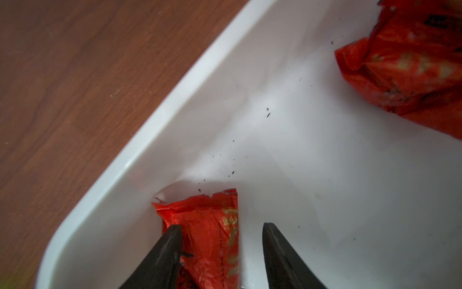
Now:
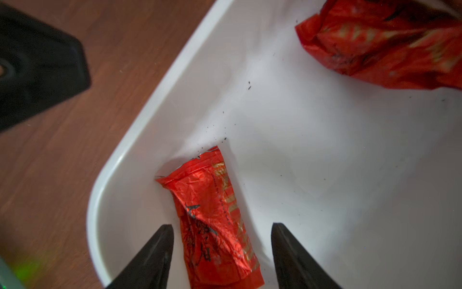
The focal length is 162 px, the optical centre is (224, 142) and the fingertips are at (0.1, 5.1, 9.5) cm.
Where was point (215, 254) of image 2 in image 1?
out of view
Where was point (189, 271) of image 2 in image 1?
out of view
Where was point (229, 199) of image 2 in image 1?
[233, 260]
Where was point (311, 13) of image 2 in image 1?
[355, 36]
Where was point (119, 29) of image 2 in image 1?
[114, 50]
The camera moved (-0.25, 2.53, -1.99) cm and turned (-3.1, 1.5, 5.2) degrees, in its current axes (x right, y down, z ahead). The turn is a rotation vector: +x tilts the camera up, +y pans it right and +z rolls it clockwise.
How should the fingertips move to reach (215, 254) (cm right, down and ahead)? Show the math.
In image 1: out of view, so can't triangulate
Estimated depth ≈ 11.7 cm
Right of the camera ≈ -0.6 cm
Down from the camera ≈ 7.5 cm
Offset = (right, down, depth) - fingertips = (-0.6, 7.5, 11.7) - (0.1, 5.1, 9.5) = (-0.7, 2.4, 2.2) cm
If I closed now, would that point be between the fingertips? no
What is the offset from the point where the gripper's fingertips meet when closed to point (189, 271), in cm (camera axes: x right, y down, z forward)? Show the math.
In image 1: out of view, so can't triangulate
Estimated depth ≈ 12.0 cm
Right of the camera ≈ -2.6 cm
Down from the camera ≈ 8.9 cm
Offset = (right, down, depth) - fingertips = (-2.6, 8.9, 12.0) - (0.1, 5.1, 9.5) = (-2.7, 3.8, 2.5) cm
If I closed now, would that point be between the fingertips? no
